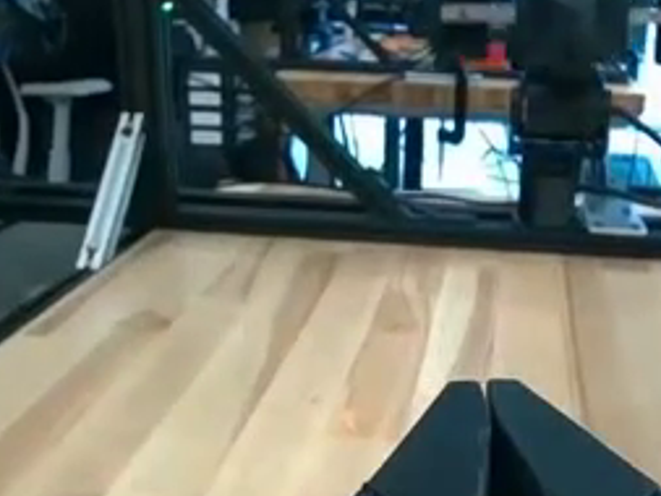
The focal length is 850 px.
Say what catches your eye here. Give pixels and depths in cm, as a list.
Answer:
- table [241, 421]: 47.1 cm

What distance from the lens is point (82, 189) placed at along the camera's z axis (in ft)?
2.783

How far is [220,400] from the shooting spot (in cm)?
49.5

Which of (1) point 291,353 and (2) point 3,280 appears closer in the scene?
(1) point 291,353

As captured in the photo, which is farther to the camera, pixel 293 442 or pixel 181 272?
pixel 181 272

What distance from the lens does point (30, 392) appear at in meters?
0.510

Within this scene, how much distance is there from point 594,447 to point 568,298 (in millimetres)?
573

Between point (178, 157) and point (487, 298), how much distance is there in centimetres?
32.4

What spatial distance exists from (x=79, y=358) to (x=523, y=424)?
0.496m

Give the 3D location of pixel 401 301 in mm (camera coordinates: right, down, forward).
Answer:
(54, 40, 634)

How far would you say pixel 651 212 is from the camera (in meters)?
0.761

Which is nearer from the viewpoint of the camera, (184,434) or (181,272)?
(184,434)

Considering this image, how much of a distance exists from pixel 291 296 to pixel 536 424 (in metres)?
0.562

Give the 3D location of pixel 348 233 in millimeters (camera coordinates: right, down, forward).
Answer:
(18, -12, 777)

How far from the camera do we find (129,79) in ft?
2.485

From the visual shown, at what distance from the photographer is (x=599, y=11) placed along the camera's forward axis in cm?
50.6

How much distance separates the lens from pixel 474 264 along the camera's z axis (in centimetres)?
70.8

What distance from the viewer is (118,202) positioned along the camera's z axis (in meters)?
0.735
